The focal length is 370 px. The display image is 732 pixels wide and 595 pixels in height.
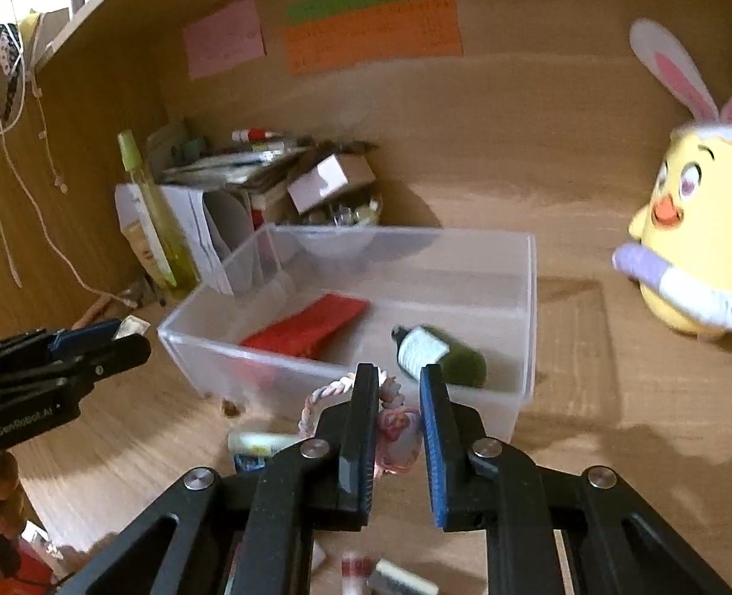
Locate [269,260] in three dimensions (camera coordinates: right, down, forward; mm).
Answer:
(-98, -37, 369)

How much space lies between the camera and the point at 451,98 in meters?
0.336

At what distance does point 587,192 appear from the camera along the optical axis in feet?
1.082

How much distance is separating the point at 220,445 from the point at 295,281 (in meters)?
0.195

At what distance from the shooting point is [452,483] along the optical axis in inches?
2.66

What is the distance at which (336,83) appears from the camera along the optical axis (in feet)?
1.230

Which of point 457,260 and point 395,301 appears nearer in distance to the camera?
point 457,260

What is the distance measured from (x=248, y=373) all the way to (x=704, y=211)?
336 millimetres

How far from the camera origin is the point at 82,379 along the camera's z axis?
147 millimetres

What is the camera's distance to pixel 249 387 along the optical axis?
0.255 meters

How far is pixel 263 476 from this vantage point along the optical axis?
67 millimetres

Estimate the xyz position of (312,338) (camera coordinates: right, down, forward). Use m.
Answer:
(-0.044, 0.033, 0.302)

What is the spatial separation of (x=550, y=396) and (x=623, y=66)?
30.5 cm

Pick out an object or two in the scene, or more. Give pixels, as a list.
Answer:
- braided bracelet (395, 417)

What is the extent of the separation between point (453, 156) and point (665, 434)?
333 mm

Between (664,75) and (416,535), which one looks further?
(664,75)

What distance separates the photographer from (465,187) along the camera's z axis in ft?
1.282

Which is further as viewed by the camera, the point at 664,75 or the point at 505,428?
the point at 664,75
